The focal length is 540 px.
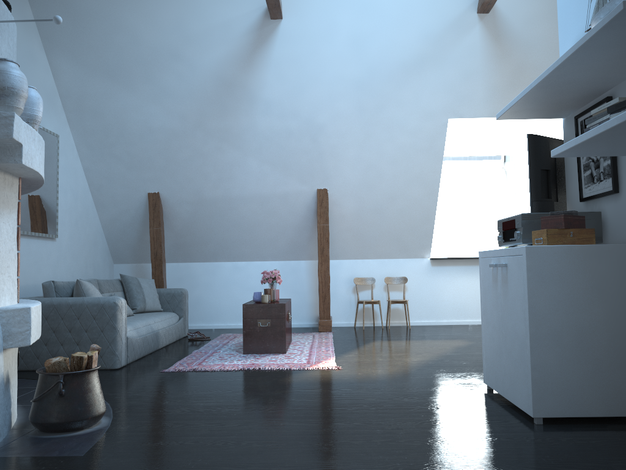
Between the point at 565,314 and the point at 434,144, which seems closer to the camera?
the point at 565,314

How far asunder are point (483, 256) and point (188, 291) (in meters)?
5.18

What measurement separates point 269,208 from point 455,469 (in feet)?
17.6

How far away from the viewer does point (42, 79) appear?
19.5 feet

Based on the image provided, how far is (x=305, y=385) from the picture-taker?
3.85m

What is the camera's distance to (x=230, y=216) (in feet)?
24.1

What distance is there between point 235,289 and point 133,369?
324cm

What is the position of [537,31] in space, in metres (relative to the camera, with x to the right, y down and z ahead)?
(2.43, -2.20, 5.86)

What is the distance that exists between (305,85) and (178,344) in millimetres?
3289

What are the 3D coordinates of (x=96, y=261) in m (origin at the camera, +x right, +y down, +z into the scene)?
(-2.90, 0.35, 7.26)

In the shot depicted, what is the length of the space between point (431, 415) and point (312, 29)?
435 cm

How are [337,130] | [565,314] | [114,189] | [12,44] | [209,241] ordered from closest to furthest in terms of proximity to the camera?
[565,314] < [12,44] < [337,130] < [114,189] < [209,241]

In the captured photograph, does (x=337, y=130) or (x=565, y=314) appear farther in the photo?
(x=337, y=130)

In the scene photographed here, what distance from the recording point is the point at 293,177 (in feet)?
22.9

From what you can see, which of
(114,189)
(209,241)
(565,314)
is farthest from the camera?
(209,241)

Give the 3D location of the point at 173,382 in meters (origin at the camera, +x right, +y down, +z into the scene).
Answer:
(-1.04, 1.09, 4.02)

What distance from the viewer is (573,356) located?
9.20 ft

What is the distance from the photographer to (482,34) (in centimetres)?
588

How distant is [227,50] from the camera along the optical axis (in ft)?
19.7

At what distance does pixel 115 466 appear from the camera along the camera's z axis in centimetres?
230

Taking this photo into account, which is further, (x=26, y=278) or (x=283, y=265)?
(x=283, y=265)

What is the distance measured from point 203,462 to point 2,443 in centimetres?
110

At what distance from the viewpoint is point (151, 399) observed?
351 cm
